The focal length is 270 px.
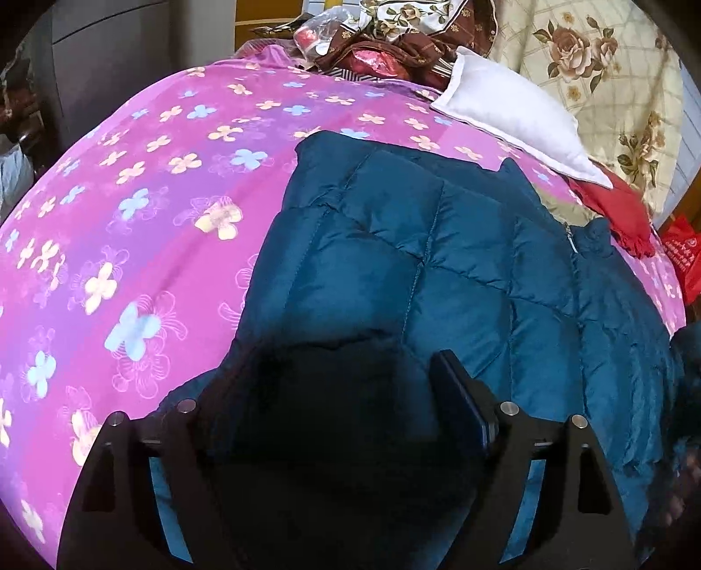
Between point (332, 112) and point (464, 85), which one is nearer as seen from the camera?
point (332, 112)

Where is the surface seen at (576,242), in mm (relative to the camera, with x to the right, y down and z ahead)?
(259, -50, 219)

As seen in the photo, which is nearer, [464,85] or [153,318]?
[153,318]

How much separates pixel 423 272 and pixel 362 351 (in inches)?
2.07

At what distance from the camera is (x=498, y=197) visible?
0.675 ft

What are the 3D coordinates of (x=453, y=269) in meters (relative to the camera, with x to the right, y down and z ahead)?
(0.059, -0.010, 0.142)

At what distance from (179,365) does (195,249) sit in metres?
0.083

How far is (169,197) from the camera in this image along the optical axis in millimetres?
194

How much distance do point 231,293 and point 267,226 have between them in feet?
0.197

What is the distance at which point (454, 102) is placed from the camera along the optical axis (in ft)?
1.367

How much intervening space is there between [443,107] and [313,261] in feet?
1.597

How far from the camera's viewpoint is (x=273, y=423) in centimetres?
9.6

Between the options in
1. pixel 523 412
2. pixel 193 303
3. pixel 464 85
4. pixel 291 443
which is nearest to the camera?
pixel 523 412

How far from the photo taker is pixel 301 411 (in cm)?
10.1

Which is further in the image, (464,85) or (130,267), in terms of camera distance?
(464,85)

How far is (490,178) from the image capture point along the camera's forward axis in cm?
22.3

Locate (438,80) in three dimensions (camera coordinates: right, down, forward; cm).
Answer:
(23.8, -53.8, 52.3)

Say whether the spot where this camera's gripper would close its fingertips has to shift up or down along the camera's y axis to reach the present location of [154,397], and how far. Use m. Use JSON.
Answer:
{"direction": "down", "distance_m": 0.025}

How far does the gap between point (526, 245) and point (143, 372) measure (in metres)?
0.265

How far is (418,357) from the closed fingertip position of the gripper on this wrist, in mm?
35

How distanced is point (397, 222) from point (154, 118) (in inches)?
16.64

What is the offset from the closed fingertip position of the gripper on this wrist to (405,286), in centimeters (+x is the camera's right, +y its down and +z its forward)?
(2.9, -3.5, 0.0)

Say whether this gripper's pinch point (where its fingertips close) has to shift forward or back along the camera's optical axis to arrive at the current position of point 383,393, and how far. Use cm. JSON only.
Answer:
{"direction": "back", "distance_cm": 2.3}

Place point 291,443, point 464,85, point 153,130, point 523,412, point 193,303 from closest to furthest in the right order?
point 523,412 → point 291,443 → point 193,303 → point 153,130 → point 464,85

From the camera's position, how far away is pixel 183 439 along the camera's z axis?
0.182 ft

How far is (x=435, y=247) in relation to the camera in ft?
0.479

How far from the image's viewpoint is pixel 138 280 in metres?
0.146
